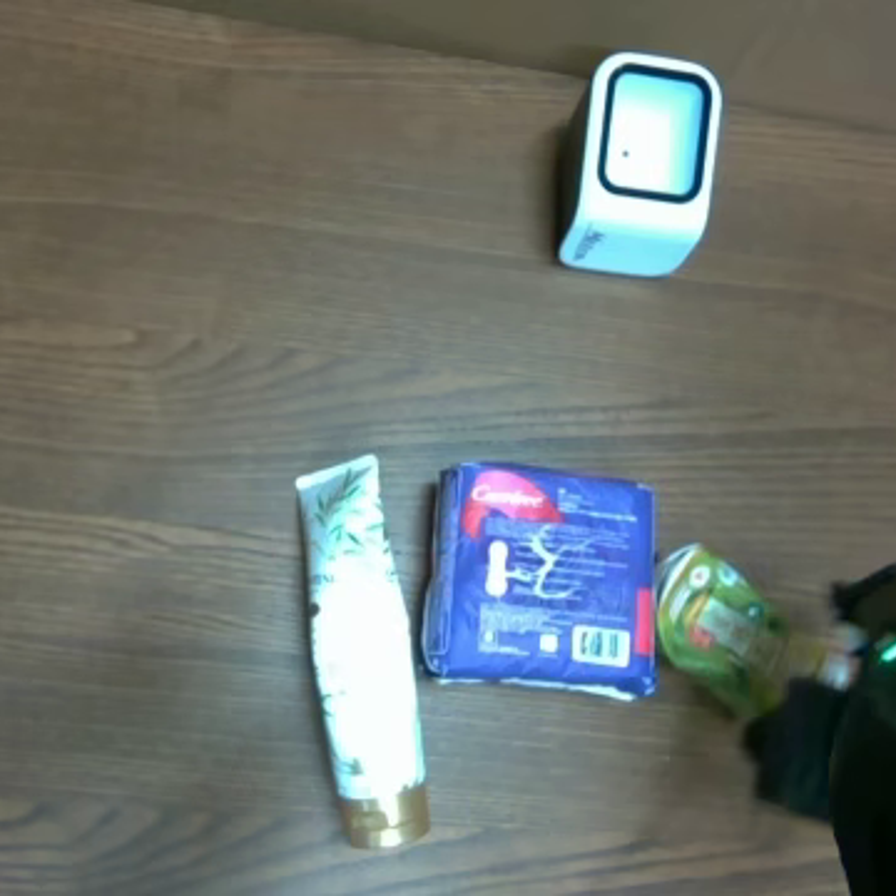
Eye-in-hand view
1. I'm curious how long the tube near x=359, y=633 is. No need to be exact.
21cm
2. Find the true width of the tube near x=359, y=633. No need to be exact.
5cm
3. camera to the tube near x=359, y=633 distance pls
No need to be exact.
45cm
